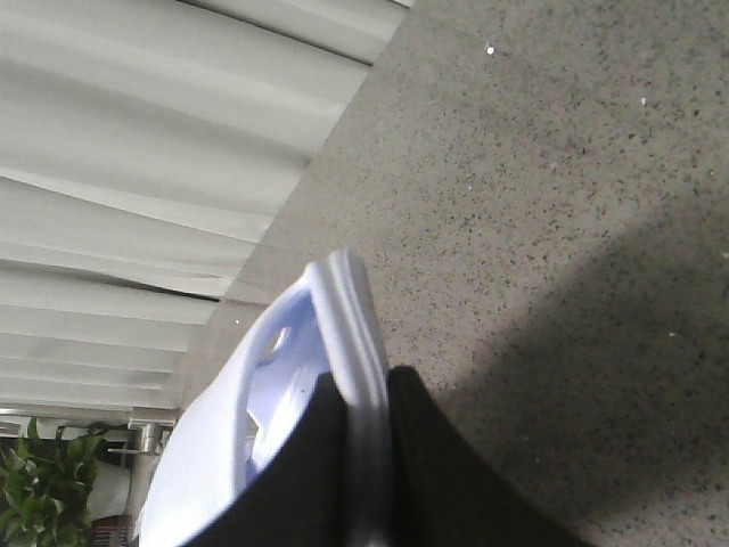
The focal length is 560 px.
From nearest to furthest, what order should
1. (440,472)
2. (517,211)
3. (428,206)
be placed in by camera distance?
(440,472), (517,211), (428,206)

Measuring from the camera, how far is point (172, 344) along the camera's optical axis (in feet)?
3.95

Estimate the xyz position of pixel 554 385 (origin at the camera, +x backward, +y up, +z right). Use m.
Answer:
(-0.280, -0.062, 0.093)

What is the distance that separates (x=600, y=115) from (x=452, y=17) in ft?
0.68

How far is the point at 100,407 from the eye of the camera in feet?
4.87

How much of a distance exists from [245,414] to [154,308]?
0.98 m

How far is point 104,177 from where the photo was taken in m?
0.69

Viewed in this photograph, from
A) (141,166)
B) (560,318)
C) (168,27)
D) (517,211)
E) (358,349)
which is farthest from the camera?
(141,166)

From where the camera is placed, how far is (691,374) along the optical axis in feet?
0.72

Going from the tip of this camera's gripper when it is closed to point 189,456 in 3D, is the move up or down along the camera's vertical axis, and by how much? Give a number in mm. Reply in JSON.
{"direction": "down", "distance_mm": 23}

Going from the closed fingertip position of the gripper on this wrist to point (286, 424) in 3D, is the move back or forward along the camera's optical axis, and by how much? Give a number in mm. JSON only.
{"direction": "forward", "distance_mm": 66}

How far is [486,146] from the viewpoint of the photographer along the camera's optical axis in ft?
1.22

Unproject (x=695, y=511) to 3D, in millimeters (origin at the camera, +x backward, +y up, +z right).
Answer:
(-208, -92, 121)

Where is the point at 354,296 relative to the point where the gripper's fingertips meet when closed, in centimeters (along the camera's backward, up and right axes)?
(-0.5, 2.4, -0.4)

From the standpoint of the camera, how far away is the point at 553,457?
27.2cm

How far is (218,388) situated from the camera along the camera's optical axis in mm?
161

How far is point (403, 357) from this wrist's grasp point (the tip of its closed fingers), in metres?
0.30

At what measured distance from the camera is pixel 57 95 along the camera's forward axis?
2.028 ft

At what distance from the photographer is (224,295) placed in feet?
3.38

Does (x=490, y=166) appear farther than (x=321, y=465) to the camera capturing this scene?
Yes

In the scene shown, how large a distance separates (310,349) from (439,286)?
23.3cm

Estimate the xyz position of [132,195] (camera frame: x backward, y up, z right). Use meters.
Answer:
(-0.724, 0.086, -0.305)

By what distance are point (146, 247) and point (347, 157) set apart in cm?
41.0

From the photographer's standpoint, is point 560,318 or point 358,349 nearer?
point 358,349

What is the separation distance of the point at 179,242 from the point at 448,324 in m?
0.60

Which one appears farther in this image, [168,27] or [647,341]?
[168,27]

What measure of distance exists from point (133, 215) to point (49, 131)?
0.611ft
